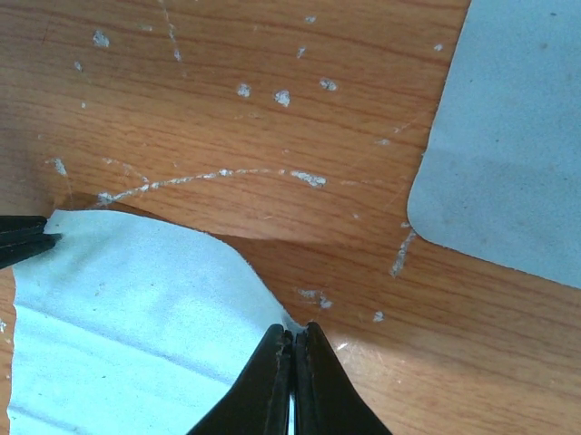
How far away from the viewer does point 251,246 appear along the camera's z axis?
0.374ft

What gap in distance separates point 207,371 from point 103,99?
0.324 ft

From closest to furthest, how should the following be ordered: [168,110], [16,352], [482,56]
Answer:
[482,56], [168,110], [16,352]

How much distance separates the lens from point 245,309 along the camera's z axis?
11.4 centimetres

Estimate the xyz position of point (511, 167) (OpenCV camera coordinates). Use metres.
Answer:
(0.058, -0.013, 0.093)

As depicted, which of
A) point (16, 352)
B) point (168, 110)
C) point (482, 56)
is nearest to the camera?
point (482, 56)

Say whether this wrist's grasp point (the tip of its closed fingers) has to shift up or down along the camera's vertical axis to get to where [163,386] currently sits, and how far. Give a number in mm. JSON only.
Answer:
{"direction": "down", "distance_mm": 29}

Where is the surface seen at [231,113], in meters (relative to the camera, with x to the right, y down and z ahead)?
(-0.018, -0.031, 0.108)

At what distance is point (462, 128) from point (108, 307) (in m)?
0.129

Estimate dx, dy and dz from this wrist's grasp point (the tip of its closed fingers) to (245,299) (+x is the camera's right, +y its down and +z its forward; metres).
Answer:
(-0.016, -0.006, 0.018)

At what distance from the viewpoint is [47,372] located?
0.140 metres

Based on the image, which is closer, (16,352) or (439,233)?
(439,233)

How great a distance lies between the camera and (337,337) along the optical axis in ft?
0.369

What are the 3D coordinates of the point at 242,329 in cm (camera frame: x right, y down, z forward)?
(-1.5, 3.7, 11.6)

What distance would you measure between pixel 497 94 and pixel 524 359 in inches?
2.92

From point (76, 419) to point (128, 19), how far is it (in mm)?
151

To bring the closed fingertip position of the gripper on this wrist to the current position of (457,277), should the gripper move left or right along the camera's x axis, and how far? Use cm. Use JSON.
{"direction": "right", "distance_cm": 4.6}

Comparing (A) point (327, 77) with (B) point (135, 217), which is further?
(B) point (135, 217)

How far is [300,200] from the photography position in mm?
108

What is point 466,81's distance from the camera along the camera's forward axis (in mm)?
92

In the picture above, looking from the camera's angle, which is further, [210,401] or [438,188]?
[210,401]

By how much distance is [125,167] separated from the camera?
120 millimetres

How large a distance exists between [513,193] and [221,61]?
0.091m

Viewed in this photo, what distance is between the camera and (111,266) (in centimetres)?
12.4

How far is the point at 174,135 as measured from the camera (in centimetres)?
11.4

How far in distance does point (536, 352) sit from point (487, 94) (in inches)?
2.88

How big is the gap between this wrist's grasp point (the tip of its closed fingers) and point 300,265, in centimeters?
2.3
